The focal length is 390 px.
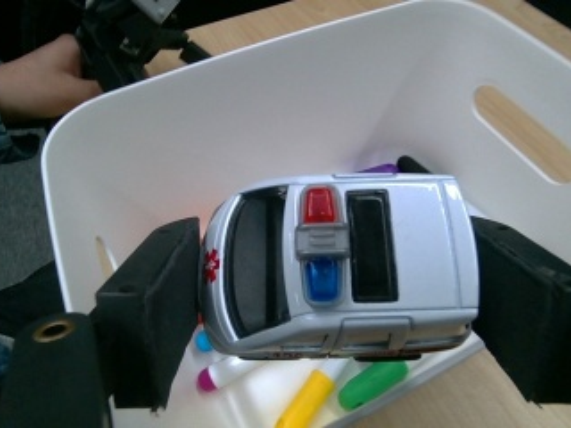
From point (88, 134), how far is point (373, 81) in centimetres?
18.2

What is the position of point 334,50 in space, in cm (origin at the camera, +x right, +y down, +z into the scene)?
(3.0, -9.9, 23.4)

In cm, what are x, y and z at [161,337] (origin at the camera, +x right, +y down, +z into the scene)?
(-2.3, 2.3, 7.2)

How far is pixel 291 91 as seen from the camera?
0.245 metres

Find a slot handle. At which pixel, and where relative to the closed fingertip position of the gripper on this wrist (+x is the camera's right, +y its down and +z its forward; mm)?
[529,134], offset (226, -84, 259)

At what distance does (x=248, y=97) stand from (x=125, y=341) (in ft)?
0.627

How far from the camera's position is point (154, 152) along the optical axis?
0.232m

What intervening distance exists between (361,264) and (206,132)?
0.184m

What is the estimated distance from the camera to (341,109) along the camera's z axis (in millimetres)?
274

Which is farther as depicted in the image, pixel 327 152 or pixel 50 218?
pixel 327 152

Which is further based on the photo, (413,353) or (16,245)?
(16,245)

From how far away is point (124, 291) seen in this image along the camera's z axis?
69 mm

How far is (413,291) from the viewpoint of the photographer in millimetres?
76

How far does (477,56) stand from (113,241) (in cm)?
24.9

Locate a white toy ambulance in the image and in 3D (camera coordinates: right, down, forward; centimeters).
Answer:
[341,268], at (1.1, 1.1, 7.6)

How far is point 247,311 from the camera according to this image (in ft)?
0.271

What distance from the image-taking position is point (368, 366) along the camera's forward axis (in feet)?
0.807

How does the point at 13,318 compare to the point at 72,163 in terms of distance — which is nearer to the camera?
the point at 72,163

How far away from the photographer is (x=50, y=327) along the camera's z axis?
64 millimetres
